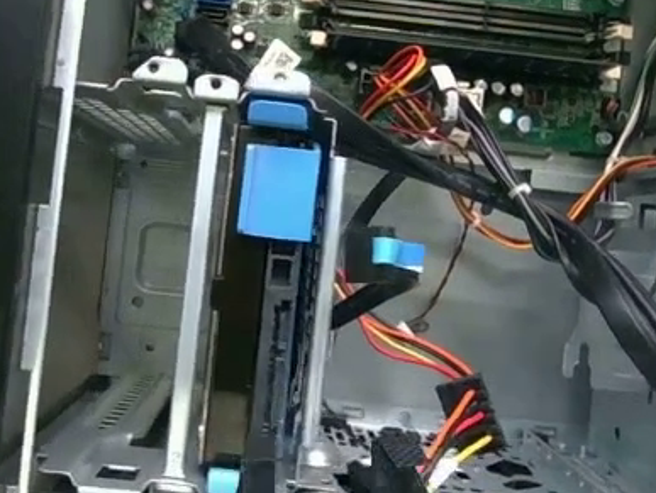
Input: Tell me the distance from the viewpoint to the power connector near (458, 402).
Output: Its depth is about 217 millimetres.
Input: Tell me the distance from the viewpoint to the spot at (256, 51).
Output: Its depth is about 327 millimetres.
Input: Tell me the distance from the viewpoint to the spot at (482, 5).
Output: Its depth is about 329 millimetres.
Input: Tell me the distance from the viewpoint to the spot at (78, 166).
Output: Its depth is about 268 millimetres.
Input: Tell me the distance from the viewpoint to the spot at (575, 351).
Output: Its depth is about 301 millimetres.
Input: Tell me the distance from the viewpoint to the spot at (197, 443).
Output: Its depth is about 196 millimetres.
